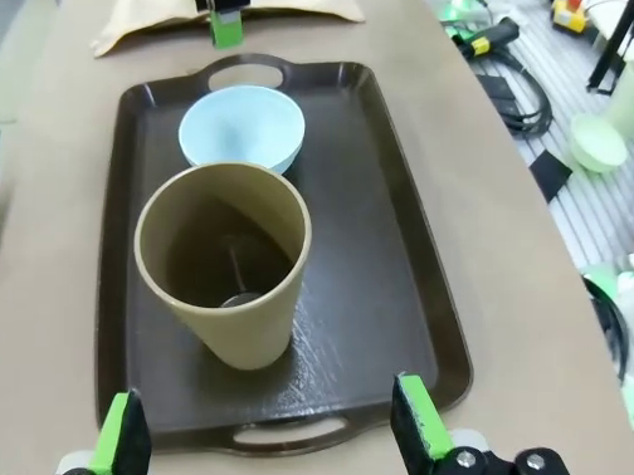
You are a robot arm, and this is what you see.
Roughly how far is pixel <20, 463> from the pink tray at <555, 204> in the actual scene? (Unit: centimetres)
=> This image doesn't seem to have a pink tray in it.
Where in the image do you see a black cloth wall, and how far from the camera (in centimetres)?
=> I can't tell, because I don't see any black cloth wall.
Give a pixel on a tan-brown cup, and its distance along the optical axis in centimetres.
=> <227, 268>, 33.4 centimetres
is there a dark brown tray here
=> yep
